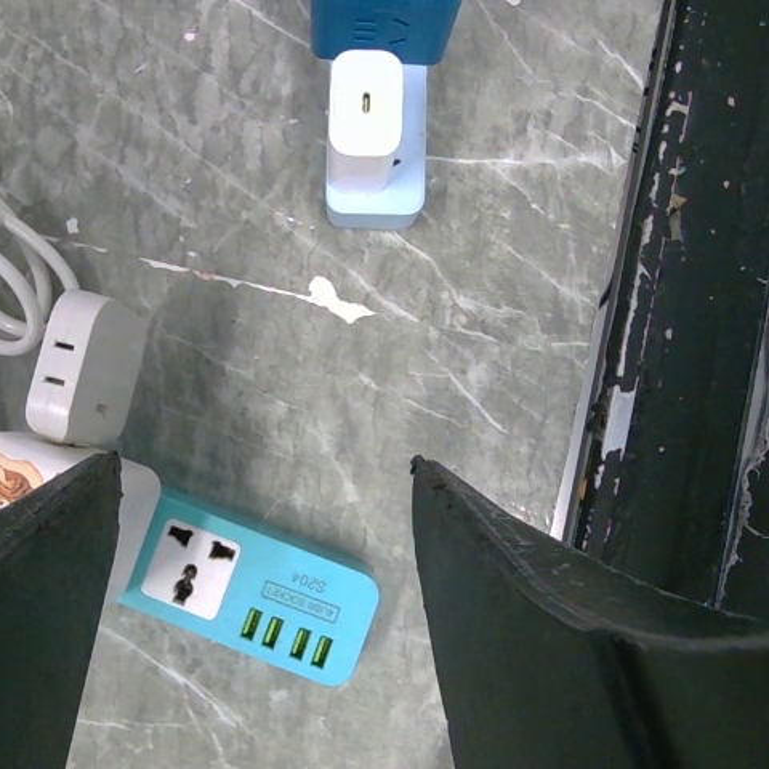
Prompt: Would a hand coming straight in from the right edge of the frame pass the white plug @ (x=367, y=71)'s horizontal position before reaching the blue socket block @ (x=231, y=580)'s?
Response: Yes.

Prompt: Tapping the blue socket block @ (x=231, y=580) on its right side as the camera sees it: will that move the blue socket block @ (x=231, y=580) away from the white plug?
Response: Yes.

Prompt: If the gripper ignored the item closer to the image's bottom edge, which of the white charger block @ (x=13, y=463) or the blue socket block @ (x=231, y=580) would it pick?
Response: The white charger block.

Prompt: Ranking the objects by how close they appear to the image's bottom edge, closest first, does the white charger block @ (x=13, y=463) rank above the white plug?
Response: Yes.

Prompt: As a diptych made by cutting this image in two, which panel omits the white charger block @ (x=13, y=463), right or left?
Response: Right.

